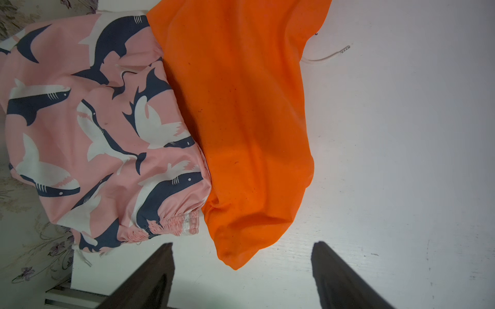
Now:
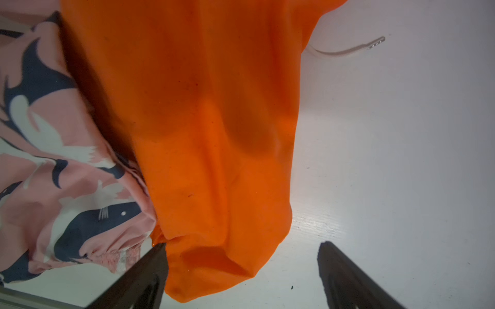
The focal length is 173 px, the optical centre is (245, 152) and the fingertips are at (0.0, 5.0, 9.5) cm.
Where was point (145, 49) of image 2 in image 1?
[208, 69]
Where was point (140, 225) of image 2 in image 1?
[198, 193]
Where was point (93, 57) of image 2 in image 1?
[181, 75]
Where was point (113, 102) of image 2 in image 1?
[189, 100]
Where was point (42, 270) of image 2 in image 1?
[122, 240]
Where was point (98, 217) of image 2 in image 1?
[171, 183]
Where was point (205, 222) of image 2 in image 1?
[248, 184]
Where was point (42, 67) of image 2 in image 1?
[157, 79]
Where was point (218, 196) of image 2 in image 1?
[256, 164]
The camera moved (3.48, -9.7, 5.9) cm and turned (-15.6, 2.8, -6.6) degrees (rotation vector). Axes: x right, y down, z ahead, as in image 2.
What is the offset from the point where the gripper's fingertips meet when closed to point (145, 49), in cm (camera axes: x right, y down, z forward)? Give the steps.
Match in image 1: (208, 69)
Lens distortion: small
Corrected for the turn = (208, 69) rotated by (15.6, -2.8, 6.6) degrees = (206, -7)
Disparity in x = 206 - 145 = 61 px
Pixels from centre = 206 - 245 = -39 px
Depth = (focal length * move right - pixels from centre * move ahead) / disparity = (173 * 3.48 - (-39) * 5.9) / 61 = (602.04 - (-230.1)) / 61 = 832.14 / 61 = 13.6 cm
Right of the camera: about -7.9 cm
Down from the camera: about -7.6 cm
Offset = (right, down, depth) - fingertips = (-7.9, -7.6, 13.6) - (0.0, 5.0, 9.5) = (-7.9, -12.6, 4.1) cm
Between the fingers? no
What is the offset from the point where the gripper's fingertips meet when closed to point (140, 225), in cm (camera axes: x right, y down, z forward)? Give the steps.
Match in image 1: (198, 193)
Lens distortion: small
Corrected for the turn = (198, 193) rotated by (15.6, -2.8, 6.6) degrees = (188, 139)
Disparity in y = 139 - 225 = -86 px
Pixels from centre = 139 - 152 = -13 px
Depth = (focal length * move down - pixels from centre * move ahead) / disparity = (173 * (-9.7) - (-13) * 5.9) / (-86) = (-1678.1 - (-76.7)) / (-86) = -1601.4 / (-86) = 18.6 cm
Right of the camera: about -11.3 cm
Down from the camera: about 7.3 cm
Offset = (right, down, depth) - fingertips = (-11.3, 7.3, 18.6) - (0.0, 5.0, 9.5) = (-11.3, 2.3, 9.1) cm
Between the fingers? no
